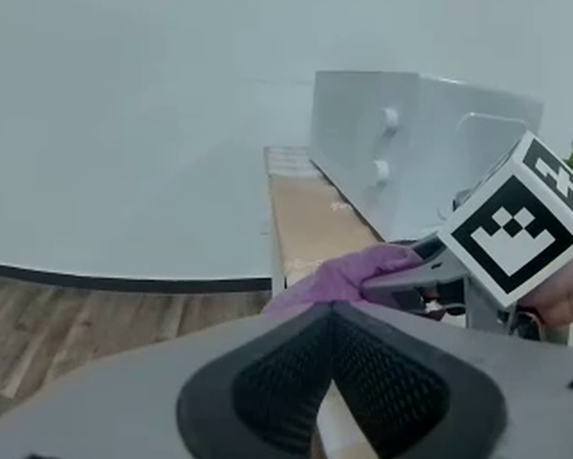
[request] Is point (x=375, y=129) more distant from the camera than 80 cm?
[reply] No
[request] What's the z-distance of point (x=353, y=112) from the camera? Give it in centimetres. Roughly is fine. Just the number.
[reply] 43
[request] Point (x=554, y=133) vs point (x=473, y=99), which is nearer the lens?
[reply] point (x=473, y=99)
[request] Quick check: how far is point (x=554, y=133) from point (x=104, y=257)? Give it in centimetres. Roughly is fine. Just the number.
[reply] 260
